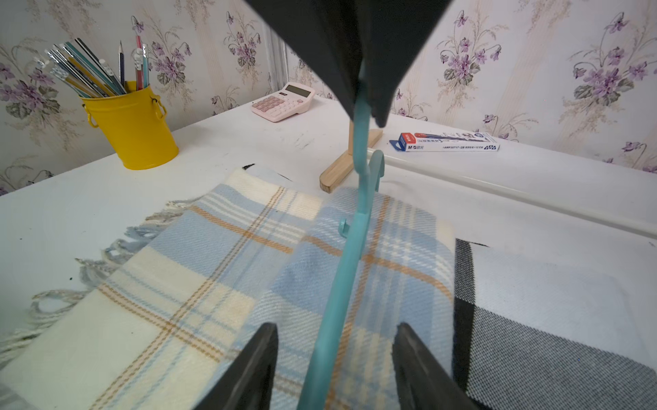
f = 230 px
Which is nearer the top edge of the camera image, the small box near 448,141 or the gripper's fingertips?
The small box near 448,141 is nearer the top of the camera image than the gripper's fingertips.

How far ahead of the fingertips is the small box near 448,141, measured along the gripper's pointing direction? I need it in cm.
The approach-axis offset between the TCP and the small box near 448,141 is 38.7 centimetres.

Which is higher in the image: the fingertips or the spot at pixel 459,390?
In the image, the fingertips appear higher than the spot at pixel 459,390.

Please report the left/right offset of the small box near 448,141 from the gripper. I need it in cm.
I need to move sideways to line up with the small box near 448,141, and the move is 22.3 centimetres to the right.

